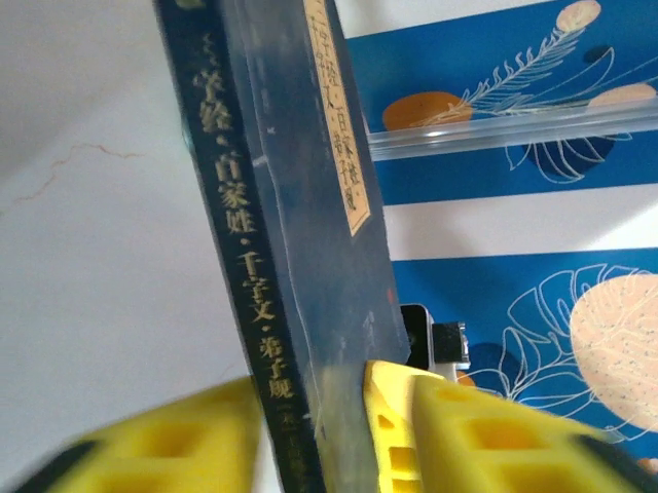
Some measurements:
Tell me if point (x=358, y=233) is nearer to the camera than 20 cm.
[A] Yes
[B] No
A
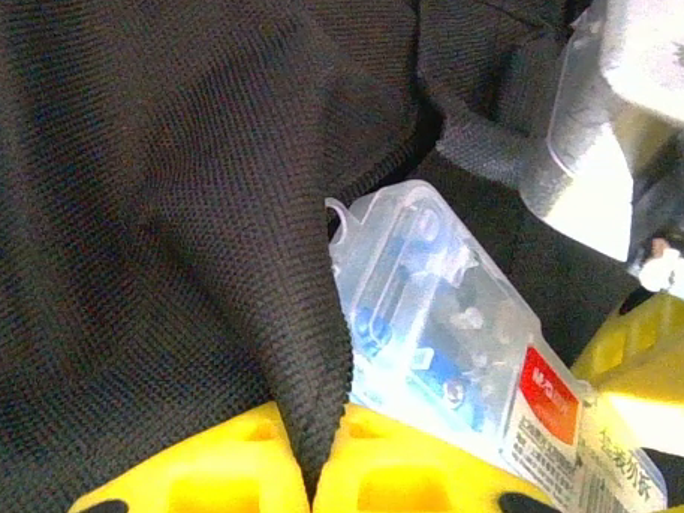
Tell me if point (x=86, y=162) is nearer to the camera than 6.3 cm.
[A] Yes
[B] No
B
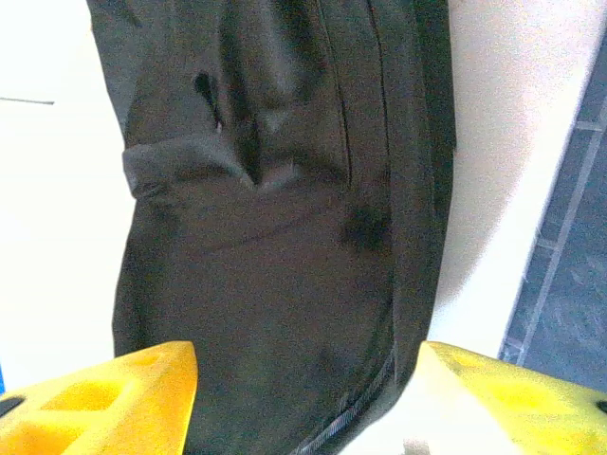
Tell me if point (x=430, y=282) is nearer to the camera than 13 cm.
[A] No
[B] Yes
A
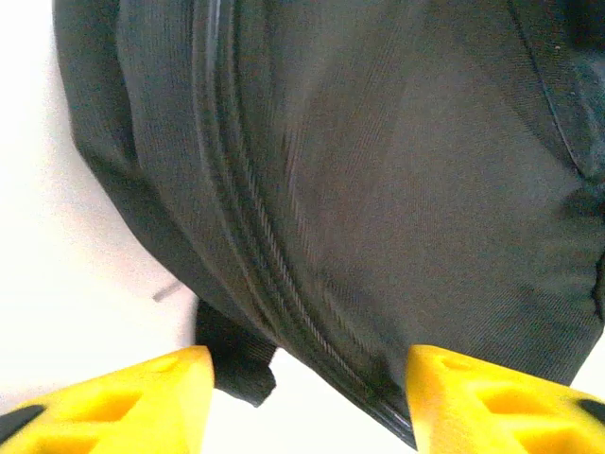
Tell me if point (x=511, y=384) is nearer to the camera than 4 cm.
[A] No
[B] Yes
A
